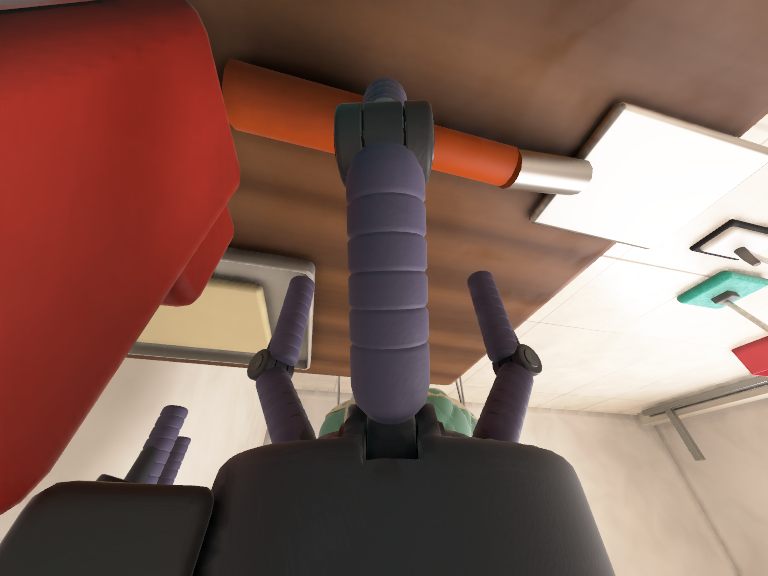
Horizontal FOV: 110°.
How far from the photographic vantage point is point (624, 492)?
9.131ft

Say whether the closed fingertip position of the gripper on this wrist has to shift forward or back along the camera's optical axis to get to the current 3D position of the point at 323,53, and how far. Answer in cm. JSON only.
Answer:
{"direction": "back", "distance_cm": 3.2}

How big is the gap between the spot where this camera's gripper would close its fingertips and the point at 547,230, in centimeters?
10.0

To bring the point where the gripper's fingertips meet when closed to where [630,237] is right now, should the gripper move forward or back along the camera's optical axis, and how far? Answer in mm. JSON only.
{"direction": "forward", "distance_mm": 25}

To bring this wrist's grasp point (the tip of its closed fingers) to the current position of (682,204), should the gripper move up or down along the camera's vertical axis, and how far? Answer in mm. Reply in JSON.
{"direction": "up", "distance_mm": 20}

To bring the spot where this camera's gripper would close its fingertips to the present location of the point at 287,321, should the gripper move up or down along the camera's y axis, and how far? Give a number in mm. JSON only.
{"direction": "down", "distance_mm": 39}

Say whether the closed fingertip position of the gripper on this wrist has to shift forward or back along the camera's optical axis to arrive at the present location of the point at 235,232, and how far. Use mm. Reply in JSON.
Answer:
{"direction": "forward", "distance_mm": 32}

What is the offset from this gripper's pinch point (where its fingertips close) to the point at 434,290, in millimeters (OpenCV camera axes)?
(36, 25, 75)

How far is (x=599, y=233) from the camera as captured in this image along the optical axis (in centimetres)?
15.4

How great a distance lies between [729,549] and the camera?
2.629m

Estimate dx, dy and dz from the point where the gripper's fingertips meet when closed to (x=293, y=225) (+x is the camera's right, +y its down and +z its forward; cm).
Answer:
(-5.6, -1.4, 2.8)

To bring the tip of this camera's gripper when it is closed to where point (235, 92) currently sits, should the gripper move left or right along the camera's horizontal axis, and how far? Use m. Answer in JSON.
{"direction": "left", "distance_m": 0.052}

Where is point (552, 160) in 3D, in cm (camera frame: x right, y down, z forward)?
(7.0, -5.3, 11.3)

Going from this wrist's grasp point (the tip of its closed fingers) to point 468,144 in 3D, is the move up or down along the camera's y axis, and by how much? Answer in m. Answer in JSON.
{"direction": "up", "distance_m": 0.033}

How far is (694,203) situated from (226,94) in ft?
0.711

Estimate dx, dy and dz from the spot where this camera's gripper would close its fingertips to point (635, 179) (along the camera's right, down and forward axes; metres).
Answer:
(0.117, -0.029, -0.002)

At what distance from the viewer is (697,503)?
2882mm

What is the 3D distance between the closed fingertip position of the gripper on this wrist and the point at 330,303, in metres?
0.105
